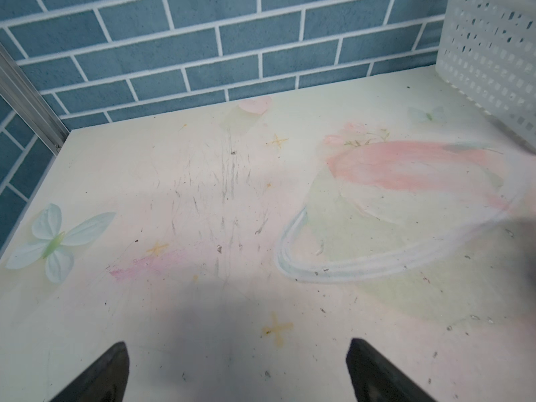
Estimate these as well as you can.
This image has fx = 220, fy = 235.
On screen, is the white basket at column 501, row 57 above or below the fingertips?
above
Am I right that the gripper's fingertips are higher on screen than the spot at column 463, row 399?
yes
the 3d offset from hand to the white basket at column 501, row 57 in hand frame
28.2 cm to the right / 12.4 cm up / 22.1 cm forward
